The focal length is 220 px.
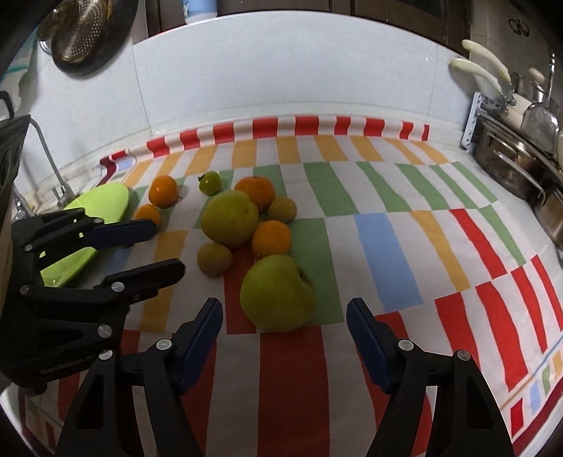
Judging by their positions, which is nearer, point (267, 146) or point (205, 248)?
point (205, 248)

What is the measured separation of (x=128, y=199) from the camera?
0.239m

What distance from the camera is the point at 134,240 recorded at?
138mm

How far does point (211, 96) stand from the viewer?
32.8cm

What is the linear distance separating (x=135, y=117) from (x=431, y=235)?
1.704ft

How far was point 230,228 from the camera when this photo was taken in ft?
0.549

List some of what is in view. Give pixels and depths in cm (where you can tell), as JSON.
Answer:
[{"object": "checked cloth", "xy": [370, 238], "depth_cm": 19.5}, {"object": "small green tomato-like fruit", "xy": [210, 182], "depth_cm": 24.4}, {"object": "lime-green plate", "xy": [106, 202], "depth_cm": 25.5}, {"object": "tap", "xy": [51, 164]}, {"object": "big green apple", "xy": [277, 293], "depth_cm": 11.4}]

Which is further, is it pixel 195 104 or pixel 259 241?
pixel 195 104

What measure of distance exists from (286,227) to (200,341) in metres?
0.116

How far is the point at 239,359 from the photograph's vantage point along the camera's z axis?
4.91 inches

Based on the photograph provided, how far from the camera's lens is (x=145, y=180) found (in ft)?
1.007

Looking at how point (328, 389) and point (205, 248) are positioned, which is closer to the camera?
point (328, 389)

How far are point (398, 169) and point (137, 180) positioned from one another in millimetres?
423

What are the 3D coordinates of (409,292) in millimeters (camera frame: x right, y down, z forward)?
(104, 51, 152)

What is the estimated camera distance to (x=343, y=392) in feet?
0.343

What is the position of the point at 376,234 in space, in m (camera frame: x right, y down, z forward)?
(0.092, 0.005, 0.198)

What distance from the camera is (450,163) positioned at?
0.977 ft

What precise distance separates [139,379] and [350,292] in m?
0.148
